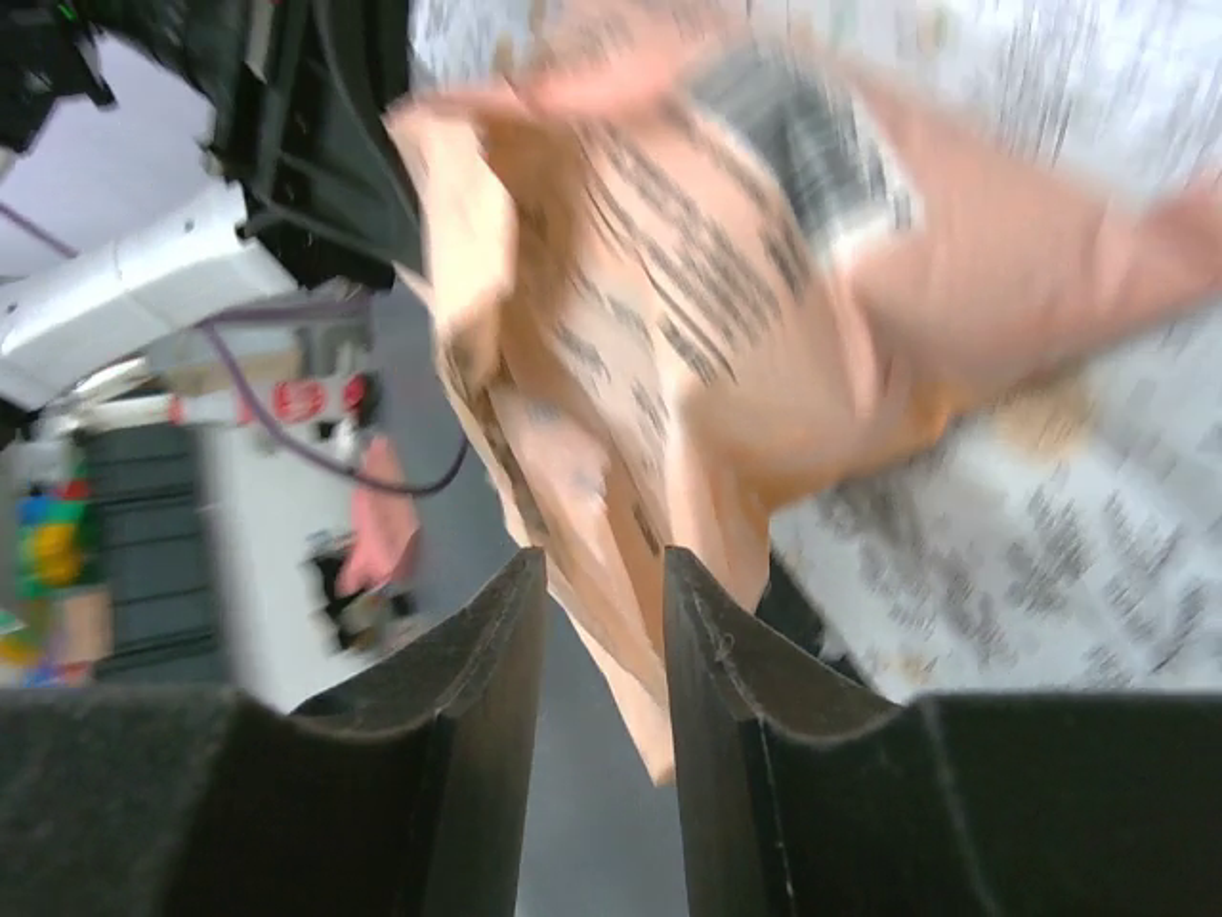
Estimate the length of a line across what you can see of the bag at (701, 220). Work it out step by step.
Actual size ≈ 15.9 cm
Endpoints: (544, 43), (908, 453)
Size in pixels = sqrt((908 - 544)^2 + (453 - 43)^2) = 548 px
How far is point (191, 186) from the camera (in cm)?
73.0
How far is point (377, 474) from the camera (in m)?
0.851
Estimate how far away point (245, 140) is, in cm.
31.2
